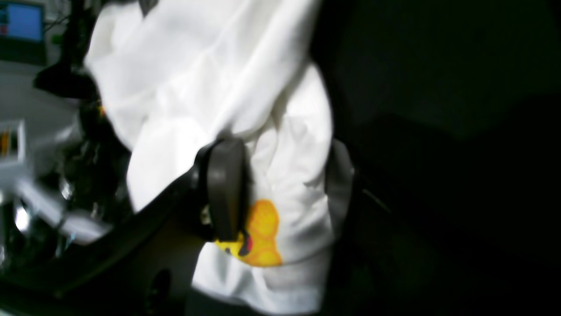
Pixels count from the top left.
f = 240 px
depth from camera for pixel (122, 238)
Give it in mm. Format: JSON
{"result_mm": 58}

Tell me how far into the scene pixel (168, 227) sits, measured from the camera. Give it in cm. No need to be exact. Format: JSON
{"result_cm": 7}

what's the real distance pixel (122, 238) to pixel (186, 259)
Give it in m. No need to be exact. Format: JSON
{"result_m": 0.02}

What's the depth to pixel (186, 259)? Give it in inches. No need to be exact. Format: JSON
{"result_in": 3}

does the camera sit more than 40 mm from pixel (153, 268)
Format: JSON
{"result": true}

